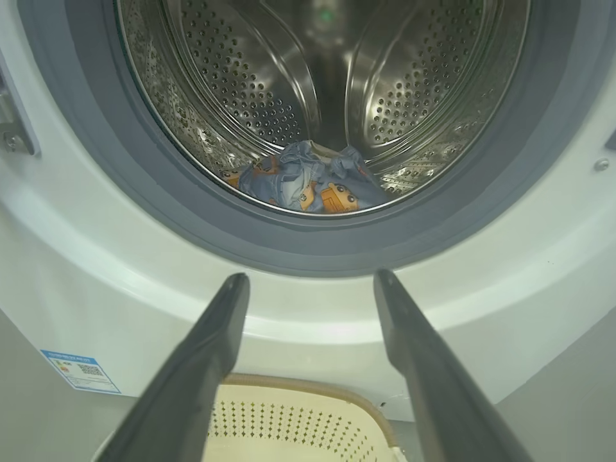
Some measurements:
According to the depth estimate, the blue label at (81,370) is 39.4 cm from the camera.
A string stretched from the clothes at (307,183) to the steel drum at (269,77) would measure 21.5 cm.
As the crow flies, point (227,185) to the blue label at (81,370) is 30.8 cm.
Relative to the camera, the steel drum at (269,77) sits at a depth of 47.0 cm.
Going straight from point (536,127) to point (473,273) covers 12.7 cm.
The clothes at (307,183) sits 36.2 cm from the camera.
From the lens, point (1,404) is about 42.3 cm away.
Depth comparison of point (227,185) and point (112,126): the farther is point (227,185).
